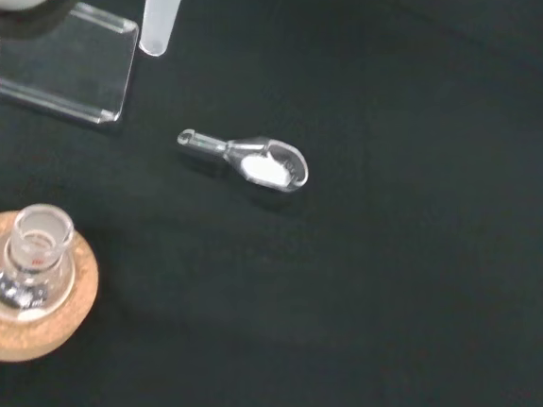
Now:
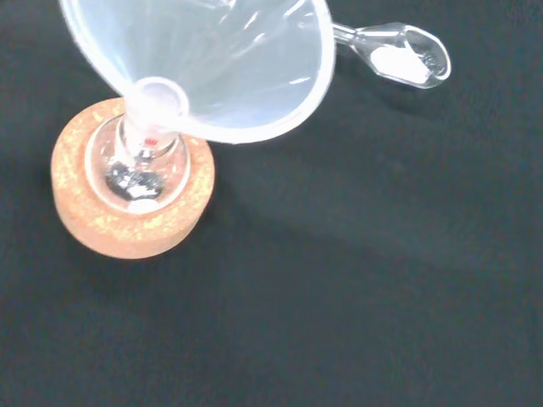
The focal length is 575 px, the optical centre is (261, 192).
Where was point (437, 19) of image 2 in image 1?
[298, 130]
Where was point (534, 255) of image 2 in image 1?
[379, 333]
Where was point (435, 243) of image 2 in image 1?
[297, 327]
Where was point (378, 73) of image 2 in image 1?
[247, 178]
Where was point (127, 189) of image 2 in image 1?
[13, 297]
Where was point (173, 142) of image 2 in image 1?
[58, 258]
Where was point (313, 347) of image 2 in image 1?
out of view
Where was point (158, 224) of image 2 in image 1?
[43, 330]
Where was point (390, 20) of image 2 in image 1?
[258, 131]
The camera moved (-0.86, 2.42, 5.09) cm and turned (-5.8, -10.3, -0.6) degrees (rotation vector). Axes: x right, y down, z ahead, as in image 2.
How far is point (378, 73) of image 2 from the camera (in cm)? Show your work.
Same point in image 1: (247, 178)
Lens distortion: small
Corrected for the turn = (247, 178) rotated by (5.8, 10.3, 0.6) degrees = (352, 119)
Parallax in y = 119 - 73 = 46 px
Pixels from centre = 119 - 192 = -73 px
Depth = (focal length * move down - pixels from centre * move ahead) / parallax = (575 * 2.42 - (-73) * 5.09) / 46 = (1391.5 - (-371.57)) / 46 = 1763.07 / 46 = 38.3 cm
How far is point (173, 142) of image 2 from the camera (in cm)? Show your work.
Same point in image 1: (58, 258)
Lens distortion: small
Corrected for the turn = (58, 258) rotated by (5.8, 10.3, 0.6) degrees = (169, 196)
Parallax in y = 196 - 142 = 54 px
Pixels from centre = 196 - 192 = 4 px
Depth = (focal length * move down - pixels from centre * move ahead) / parallax = (575 * 2.42 - 4 * 5.09) / 54 = (1391.5 - 20.36) / 54 = 1371.14 / 54 = 25.4 cm
